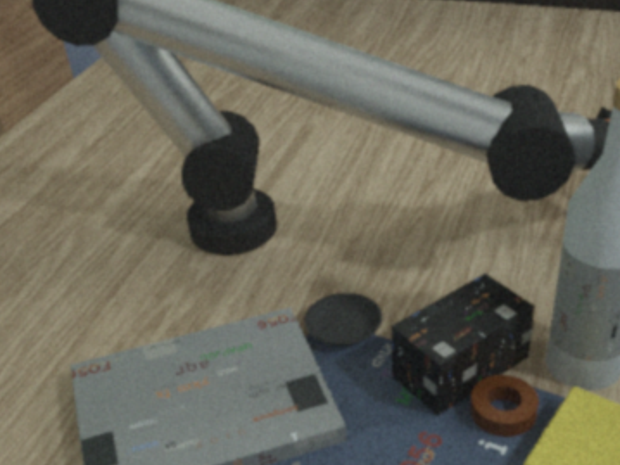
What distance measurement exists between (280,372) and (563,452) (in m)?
0.279

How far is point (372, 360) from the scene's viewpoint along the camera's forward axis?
0.837 meters

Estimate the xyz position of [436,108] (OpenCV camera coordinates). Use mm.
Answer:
(124, -120, 811)

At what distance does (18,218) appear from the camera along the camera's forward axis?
1.109 m

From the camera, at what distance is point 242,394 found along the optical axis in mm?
781

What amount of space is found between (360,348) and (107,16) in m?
0.415

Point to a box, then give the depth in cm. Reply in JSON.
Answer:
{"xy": [199, 410], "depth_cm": 77.0}

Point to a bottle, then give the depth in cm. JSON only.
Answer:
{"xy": [605, 251], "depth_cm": 68.3}

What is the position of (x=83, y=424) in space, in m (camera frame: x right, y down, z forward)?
(-0.210, 0.179, 0.768)

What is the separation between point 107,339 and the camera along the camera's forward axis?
2.946 feet

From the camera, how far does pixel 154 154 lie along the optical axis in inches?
48.08

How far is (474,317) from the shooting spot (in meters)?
0.773

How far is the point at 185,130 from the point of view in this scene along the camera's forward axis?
931mm

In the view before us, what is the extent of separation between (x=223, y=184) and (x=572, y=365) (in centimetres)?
43.5

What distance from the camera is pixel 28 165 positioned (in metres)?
1.223
